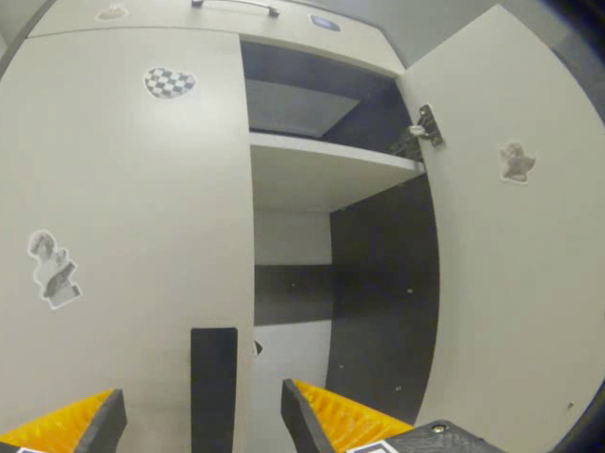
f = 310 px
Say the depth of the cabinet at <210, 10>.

285 millimeters

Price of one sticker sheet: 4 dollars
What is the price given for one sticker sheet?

4 dollars

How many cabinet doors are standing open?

one

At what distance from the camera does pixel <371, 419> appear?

102 millimeters

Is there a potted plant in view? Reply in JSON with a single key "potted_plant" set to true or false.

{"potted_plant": false}

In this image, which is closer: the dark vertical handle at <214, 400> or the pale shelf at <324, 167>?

the dark vertical handle

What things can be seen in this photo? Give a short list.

cabinet, doors, shelf, stickers, hinge, handles, gripper fingers

